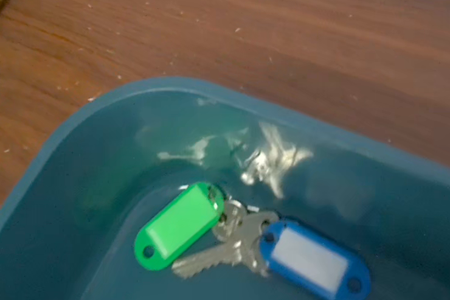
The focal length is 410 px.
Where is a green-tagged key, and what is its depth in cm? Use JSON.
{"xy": [194, 209], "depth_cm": 19.6}
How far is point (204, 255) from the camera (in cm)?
19.4
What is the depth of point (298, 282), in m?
0.18
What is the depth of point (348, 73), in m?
0.23
